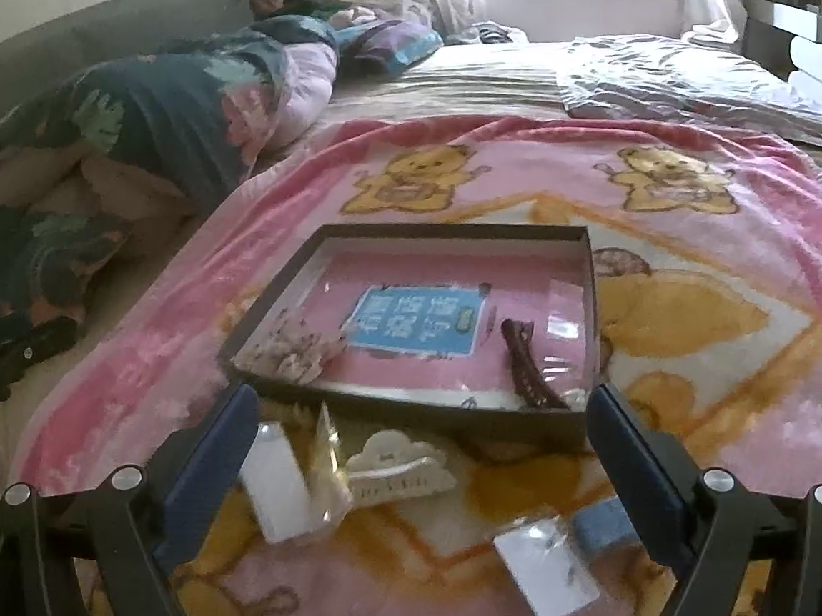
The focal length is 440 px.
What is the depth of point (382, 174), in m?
0.68
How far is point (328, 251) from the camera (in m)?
0.51
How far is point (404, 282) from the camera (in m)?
0.45
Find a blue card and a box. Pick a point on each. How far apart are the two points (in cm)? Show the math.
Blue card: pixel (408, 320), depth: about 39.8 cm
Box: pixel (435, 369), depth: about 34.9 cm
Gap across the image: about 4.1 cm
Depth gap = 39.8 - 34.9 = 4.9 cm
Straight-line distance = sqrt(gap across the image^2 + depth gap^2) = sqrt(4.1^2 + 4.9^2) = 6.4 cm
